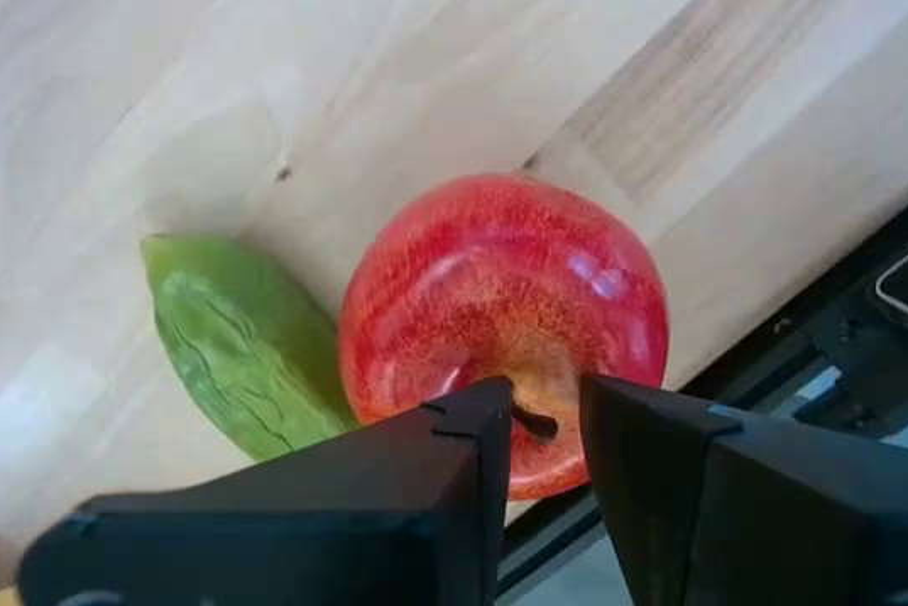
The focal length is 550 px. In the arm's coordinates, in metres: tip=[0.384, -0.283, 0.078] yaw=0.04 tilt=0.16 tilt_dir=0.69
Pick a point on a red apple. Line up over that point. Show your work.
Red apple: pixel (501, 320)
Spot straight below the gripper: (538, 402)
Gap right in the image ≈ -0.007 m
Gap up in the image ≈ 0.015 m
Image right, in the arm's axes = (cos(yaw), sin(yaw)) = (cos(0.04), sin(0.04)) = (0.999, 0.040)
Image up, in the arm's axes = (-sin(yaw), cos(yaw)) = (-0.040, 0.999)
Move = gap right × image right + gap up × image up = -0.007 × (0.999, 0.040) + 0.015 × (-0.040, 0.999) = (-0.008, 0.015) m
New position = tip + move = (0.384, -0.283) + (-0.008, 0.015) = (0.376, -0.268) m
Distance to move = √((-0.008)² + 0.015²) = 0.017 m
Already lined up (within 0.02 m)? 0.017 < 0.02, so yes
